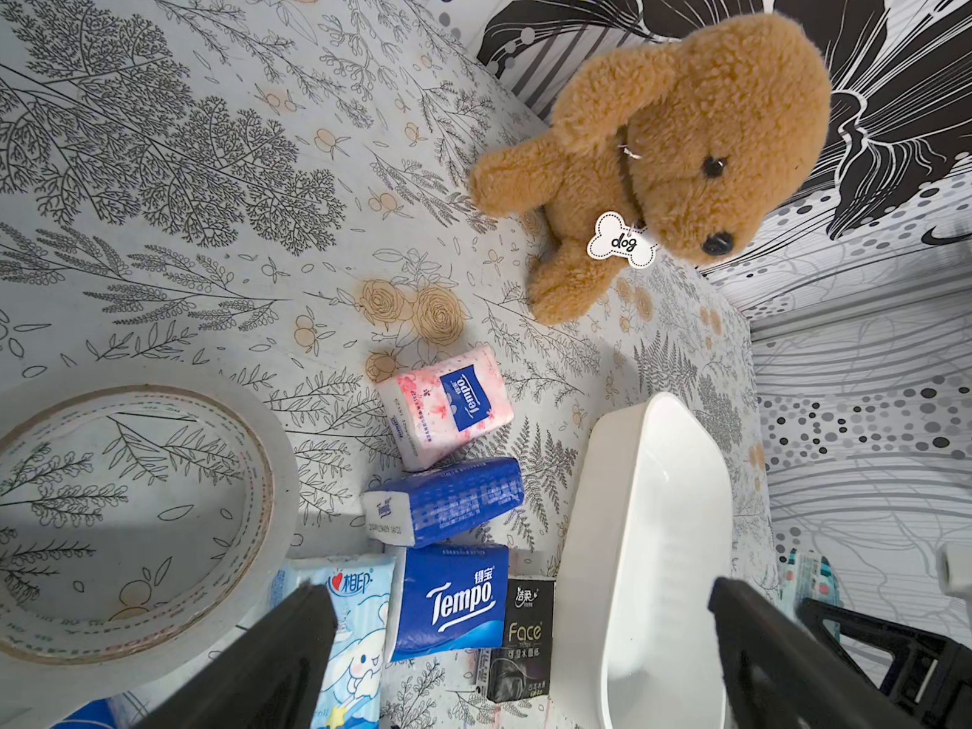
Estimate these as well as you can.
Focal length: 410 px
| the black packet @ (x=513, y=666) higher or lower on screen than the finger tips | lower |
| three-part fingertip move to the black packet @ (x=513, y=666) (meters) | left by 0.00; down by 0.17; forward by 0.08 |
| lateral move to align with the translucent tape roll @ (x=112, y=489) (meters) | left by 0.16 |
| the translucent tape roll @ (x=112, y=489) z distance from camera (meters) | 0.16 |
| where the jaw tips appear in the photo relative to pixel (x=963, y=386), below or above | below |
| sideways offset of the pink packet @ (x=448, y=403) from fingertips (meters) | left by 0.04 |
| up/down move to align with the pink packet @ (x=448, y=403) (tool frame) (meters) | down by 0.04 |
